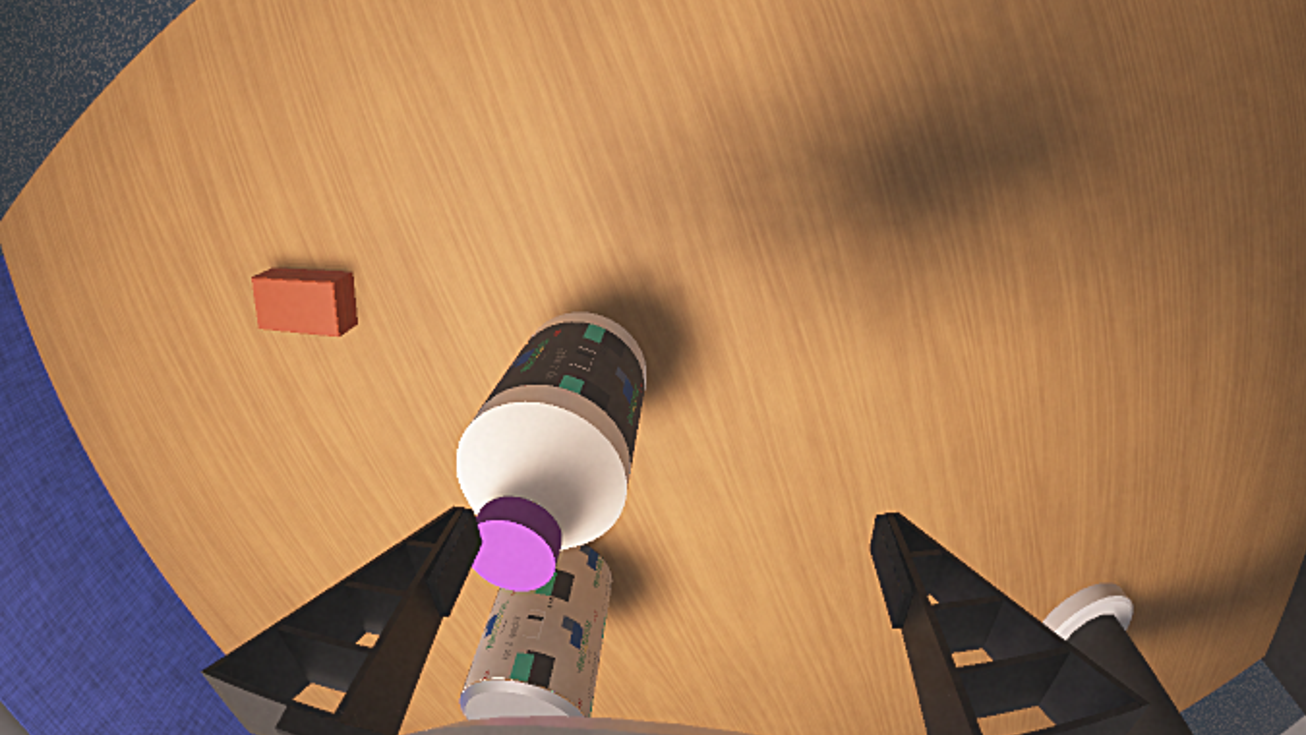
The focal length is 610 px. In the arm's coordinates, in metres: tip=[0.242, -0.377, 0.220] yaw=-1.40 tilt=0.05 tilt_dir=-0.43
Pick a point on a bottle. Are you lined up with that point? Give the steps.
Bottle: pixel (552, 447)
Spot straight below the gripper: (684, 303)
Gap right in the picture ~ -0.043 m
Gap up in the picture ~ -0.015 m
Picture right, in the arm's axes = (cos(yaw), sin(yaw)) = (cos(-1.40), sin(-1.40)) = (0.170, -0.985)
Picture up, in the arm's axes = (-sin(yaw), cos(yaw)) = (0.985, 0.170)
Move = gap right * picture right + gap up * picture up = -0.043 * (0.170, -0.985) + (-0.015) * (0.985, 0.170) = (-0.022, 0.040) m
New position = tip + move = (0.242, -0.377) + (-0.022, 0.040) = (0.220, -0.337) m
Distance to move = sqrt((-0.022)**2 + 0.040**2) = 0.046 m
Lined up (within 0.02 m)? 0.046 >= 0.02, so no
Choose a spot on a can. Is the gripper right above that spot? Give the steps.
Can: pixel (542, 645)
Spot straight below the gripper: (684, 303)
Gap right in the picture ~ -0.071 m
Gap up in the picture ~ -0.145 m
Picture right, in the arm's axes = (cos(yaw), sin(yaw)) = (cos(-1.40), sin(-1.40)) = (0.170, -0.985)
Picture up, in the arm's axes = (-sin(yaw), cos(yaw)) = (0.985, 0.170)
Move = gap right * picture right + gap up * picture up = -0.071 * (0.170, -0.985) + (-0.145) * (0.985, 0.170) = (-0.155, 0.045) m
New position = tip + move = (0.242, -0.377) + (-0.155, 0.045) = (0.087, -0.332) m
Distance to move = sqrt((-0.155)**2 + 0.045**2) = 0.161 m
Lined up (within 0.02 m)? 0.161 >= 0.02, so no
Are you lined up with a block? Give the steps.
Block: pixel (306, 300)
Spot straight below the gripper: (684, 303)
Gap right in the picture ~ -0.202 m
Gap up in the picture ~ 0.011 m
Picture right, in the arm's axes = (cos(yaw), sin(yaw)) = (cos(-1.40), sin(-1.40)) = (0.170, -0.985)
Picture up, in the arm's axes = (-sin(yaw), cos(yaw)) = (0.985, 0.170)
Move = gap right * picture right + gap up * picture up = -0.202 * (0.170, -0.985) + 0.011 * (0.985, 0.170) = (-0.024, 0.201) m
New position = tip + move = (0.242, -0.377) + (-0.024, 0.201) = (0.218, -0.176) m
Distance to move = sqrt((-0.024)**2 + 0.201**2) = 0.202 m
Lined up (within 0.02 m)? 0.202 >= 0.02, so no
